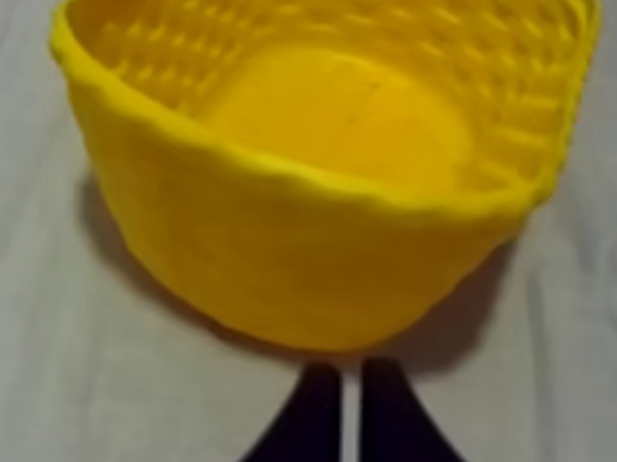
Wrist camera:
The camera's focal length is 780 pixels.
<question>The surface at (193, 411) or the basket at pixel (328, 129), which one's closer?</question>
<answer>the surface at (193, 411)</answer>
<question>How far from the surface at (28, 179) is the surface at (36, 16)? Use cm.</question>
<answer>approx. 13.3 cm</answer>
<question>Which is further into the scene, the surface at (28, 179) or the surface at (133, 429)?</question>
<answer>the surface at (28, 179)</answer>
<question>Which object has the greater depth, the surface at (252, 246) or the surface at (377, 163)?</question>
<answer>the surface at (377, 163)</answer>
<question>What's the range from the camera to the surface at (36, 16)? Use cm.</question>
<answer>approx. 42.2 cm</answer>
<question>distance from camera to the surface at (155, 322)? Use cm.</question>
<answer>approx. 30.2 cm</answer>
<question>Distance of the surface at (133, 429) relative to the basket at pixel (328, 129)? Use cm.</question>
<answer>approx. 18.3 cm</answer>
